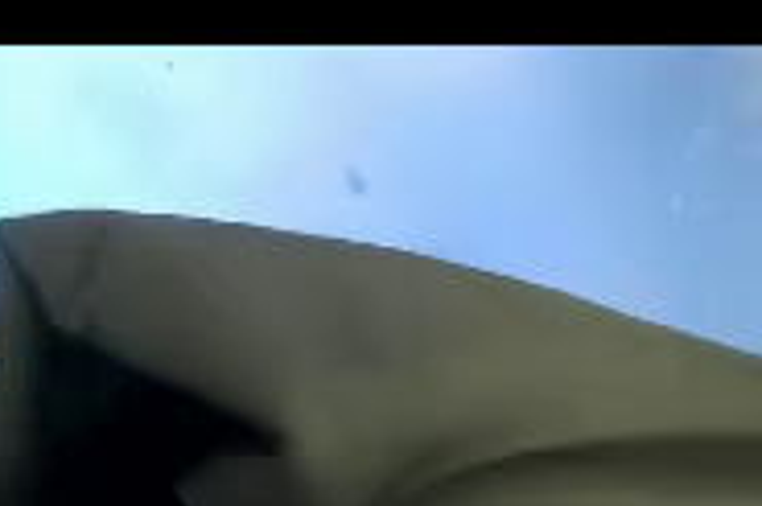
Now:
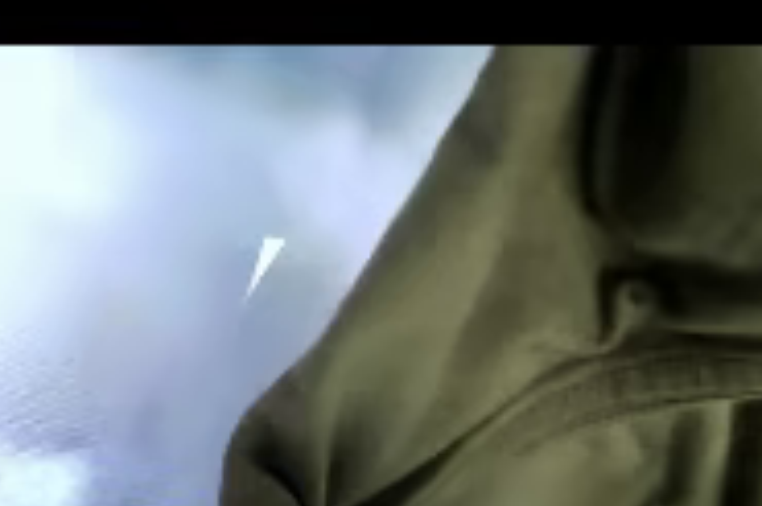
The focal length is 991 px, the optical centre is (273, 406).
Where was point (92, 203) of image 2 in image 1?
out of view
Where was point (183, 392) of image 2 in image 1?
out of view
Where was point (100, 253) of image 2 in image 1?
out of view
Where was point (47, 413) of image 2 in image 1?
out of view
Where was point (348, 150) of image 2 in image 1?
out of view
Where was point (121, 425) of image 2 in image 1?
out of view
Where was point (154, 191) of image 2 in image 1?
out of view
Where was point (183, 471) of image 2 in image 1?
out of view
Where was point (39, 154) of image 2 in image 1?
out of view
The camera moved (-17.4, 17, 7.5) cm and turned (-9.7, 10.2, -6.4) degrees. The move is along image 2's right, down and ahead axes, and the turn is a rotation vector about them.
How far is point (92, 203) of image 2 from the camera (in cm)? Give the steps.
Match in image 1: out of view, so can't triangulate
Depth: about 14.0 cm
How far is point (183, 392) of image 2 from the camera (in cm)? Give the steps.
Match in image 1: out of view, so can't triangulate
Depth: about 16.7 cm
